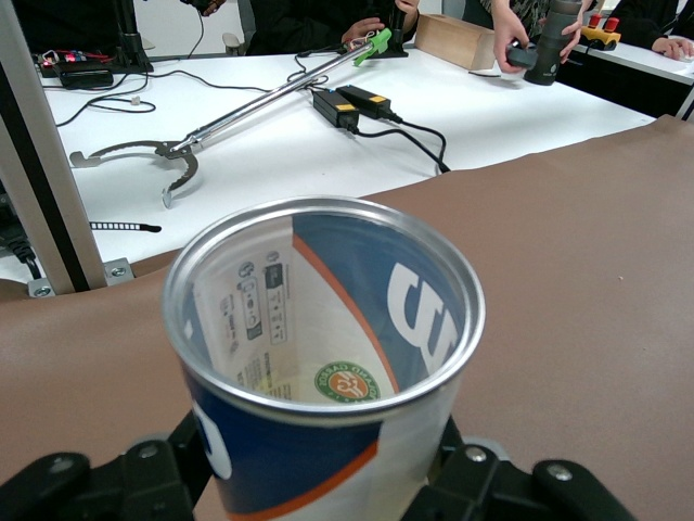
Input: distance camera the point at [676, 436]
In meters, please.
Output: 0.319 m
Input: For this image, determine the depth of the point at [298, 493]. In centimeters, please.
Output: 10.2 cm
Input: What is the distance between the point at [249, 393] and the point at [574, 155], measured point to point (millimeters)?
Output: 791 mm
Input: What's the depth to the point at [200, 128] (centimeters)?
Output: 61.2 cm
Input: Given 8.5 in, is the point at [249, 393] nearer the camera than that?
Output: yes
